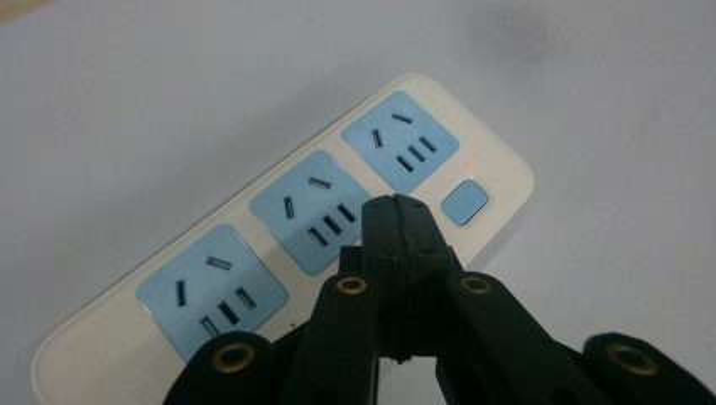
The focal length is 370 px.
Does point [617, 270] sit beyond the 3 inches mark from the camera?
Answer:
yes
Depth reading at point [39, 194] (inches)? Tell me briefly.
Answer:
5.8 inches or so.
Give the depth of point [117, 235] relative to the camera. Use inches. Tell me briefly.
Answer:
I'd say 5.7 inches.
the depth at point [10, 186] (inches)? Tell me briefly.
Answer:
5.8 inches, roughly.
need distance point [617, 270] to point [132, 215]
Use inches. Tell me briefly.
Answer:
I'd say 8.2 inches.
How far away does point [593, 287] sit from the point where this was shot (inches)? Tell me briefly.
Answer:
Roughly 6.2 inches from the viewpoint.
How far is point [132, 215] from me, looking through this camera (inches)? Tell me briefly.
Answer:
Roughly 5.9 inches from the viewpoint.
